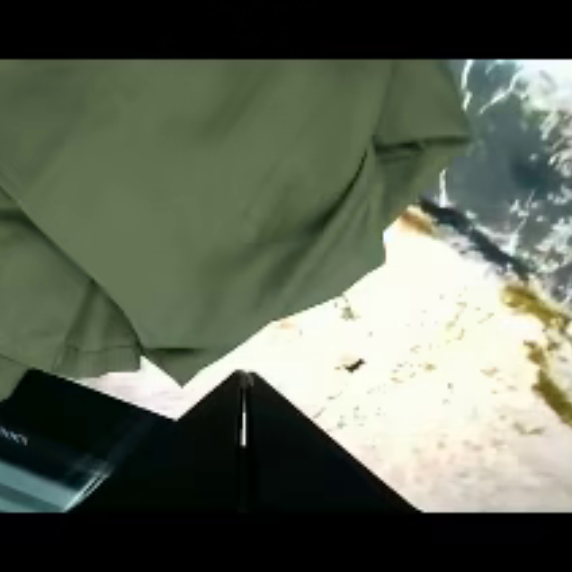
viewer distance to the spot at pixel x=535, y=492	0.369 m
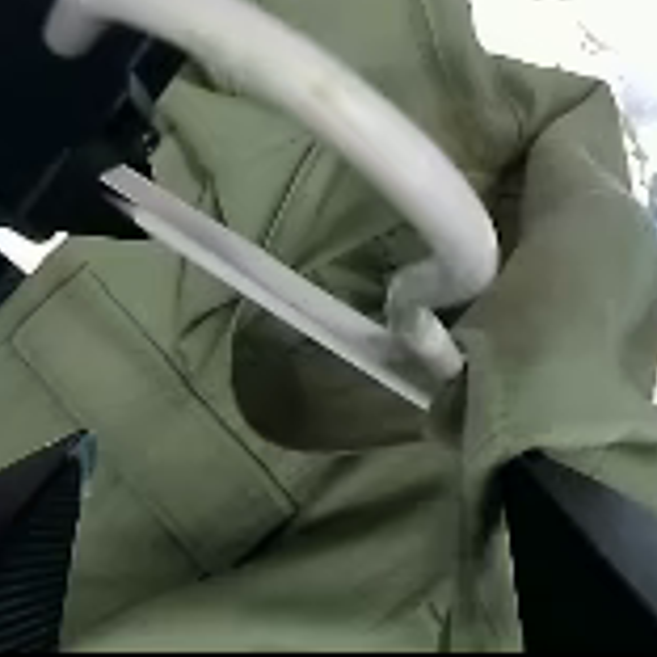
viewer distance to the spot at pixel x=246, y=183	0.431 m
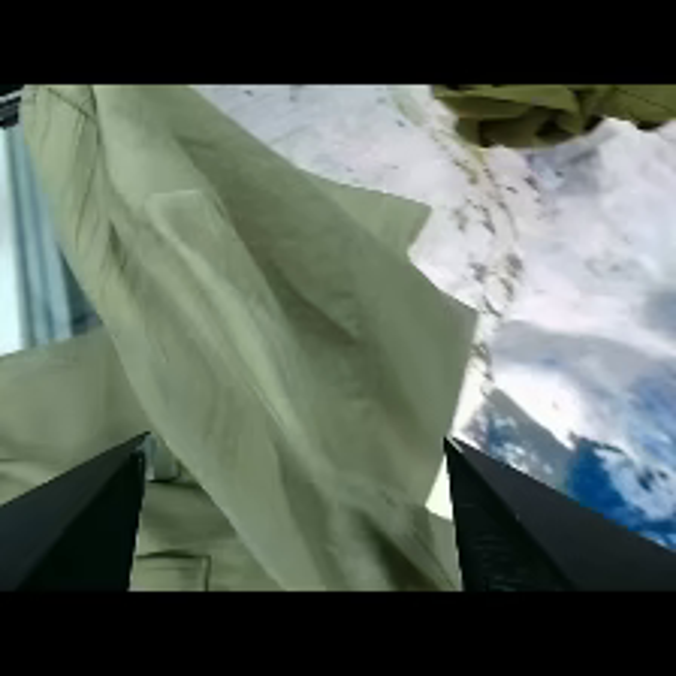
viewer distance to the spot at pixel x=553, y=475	0.426 m
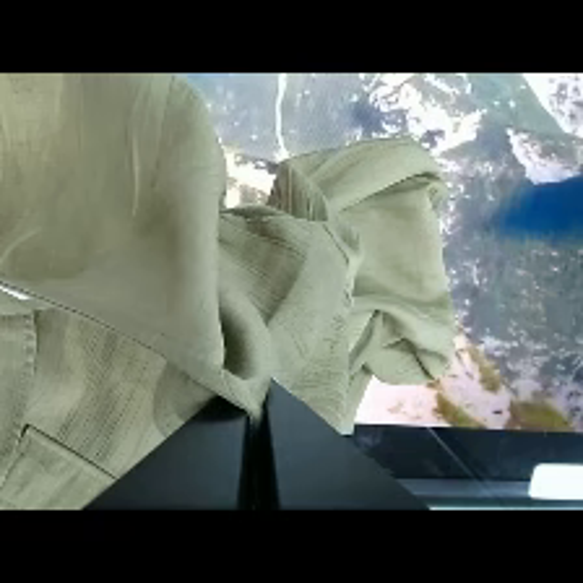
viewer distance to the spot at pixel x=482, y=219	0.406 m
